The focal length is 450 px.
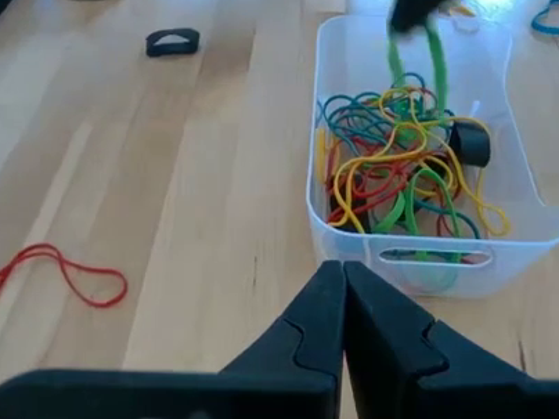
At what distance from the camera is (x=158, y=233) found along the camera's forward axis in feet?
1.06

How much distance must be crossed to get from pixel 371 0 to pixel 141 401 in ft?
1.74

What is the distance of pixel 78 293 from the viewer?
295 millimetres

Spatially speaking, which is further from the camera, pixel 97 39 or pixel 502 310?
pixel 97 39

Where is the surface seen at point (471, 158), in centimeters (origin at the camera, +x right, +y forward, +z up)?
(13.7, 31.6, 3.7)

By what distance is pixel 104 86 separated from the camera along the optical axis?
420 millimetres

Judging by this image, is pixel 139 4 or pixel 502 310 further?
pixel 139 4

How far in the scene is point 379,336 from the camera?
0.07 m

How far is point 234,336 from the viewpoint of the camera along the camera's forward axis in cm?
27.4

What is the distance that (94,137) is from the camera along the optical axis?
14.98 inches

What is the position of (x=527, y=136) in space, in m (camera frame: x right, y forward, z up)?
(0.206, 0.365, 0.061)

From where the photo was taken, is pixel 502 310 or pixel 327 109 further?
pixel 327 109

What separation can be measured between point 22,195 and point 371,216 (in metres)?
0.26

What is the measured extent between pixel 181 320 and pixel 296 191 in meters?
0.12

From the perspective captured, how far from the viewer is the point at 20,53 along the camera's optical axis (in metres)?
0.46

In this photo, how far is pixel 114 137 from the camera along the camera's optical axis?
0.38 metres

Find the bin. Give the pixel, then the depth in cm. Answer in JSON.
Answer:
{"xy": [413, 264], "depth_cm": 24.3}

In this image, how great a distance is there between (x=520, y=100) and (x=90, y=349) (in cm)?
39.4
